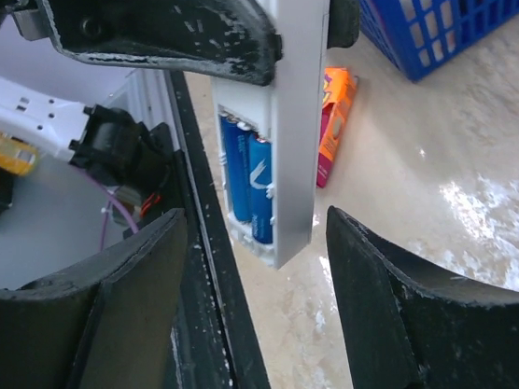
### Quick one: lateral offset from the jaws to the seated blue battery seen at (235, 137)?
6 mm left

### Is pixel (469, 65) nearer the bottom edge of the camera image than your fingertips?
no

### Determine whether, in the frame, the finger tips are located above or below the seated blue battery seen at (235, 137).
below

